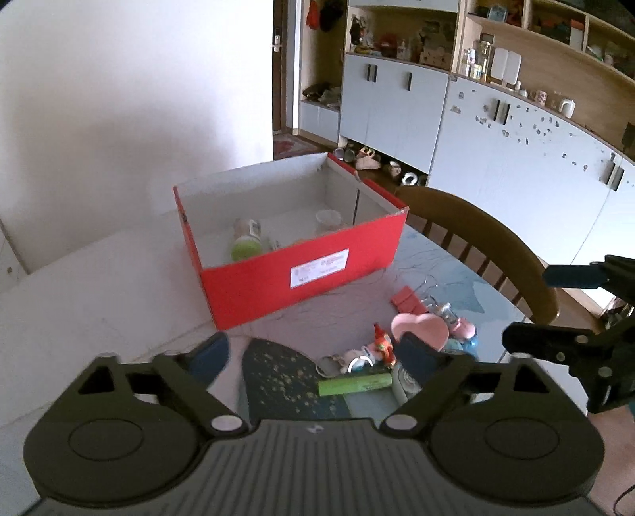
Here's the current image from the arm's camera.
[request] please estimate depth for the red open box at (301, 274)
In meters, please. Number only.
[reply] 0.337
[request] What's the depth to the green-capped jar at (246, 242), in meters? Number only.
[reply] 0.391
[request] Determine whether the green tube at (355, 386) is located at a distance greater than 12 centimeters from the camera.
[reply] yes
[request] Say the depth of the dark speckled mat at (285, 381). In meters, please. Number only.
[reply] 0.296
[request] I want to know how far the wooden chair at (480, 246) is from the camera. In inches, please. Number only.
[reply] 20.9
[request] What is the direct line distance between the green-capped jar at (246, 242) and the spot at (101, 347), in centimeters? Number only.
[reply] 24.5
